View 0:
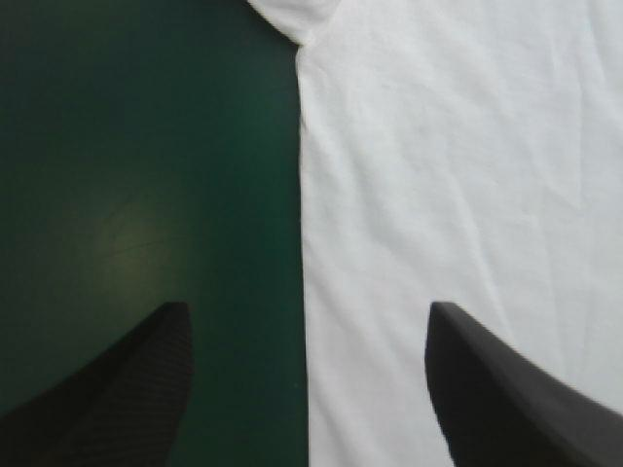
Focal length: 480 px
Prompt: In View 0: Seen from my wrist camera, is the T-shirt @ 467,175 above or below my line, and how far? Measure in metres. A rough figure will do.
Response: Up: 0.01 meters.

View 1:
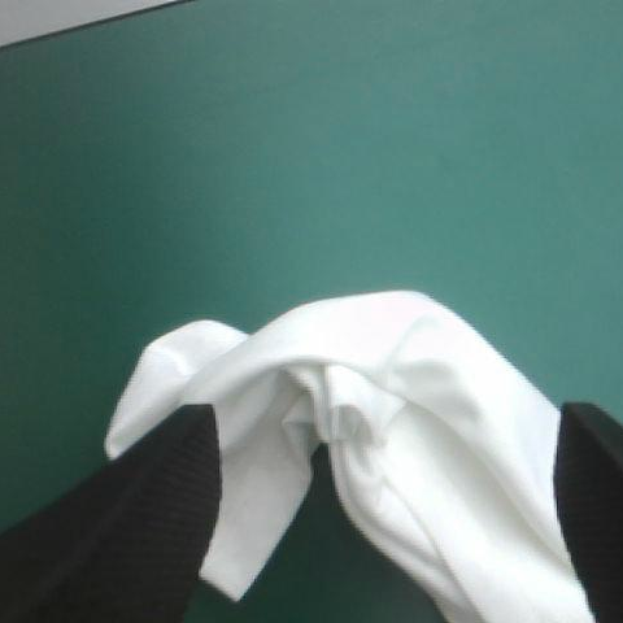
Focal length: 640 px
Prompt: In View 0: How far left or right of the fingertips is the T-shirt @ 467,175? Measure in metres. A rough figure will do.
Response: Right: 0.07 meters.

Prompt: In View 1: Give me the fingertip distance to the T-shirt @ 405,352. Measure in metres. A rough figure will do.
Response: About 0.10 meters.

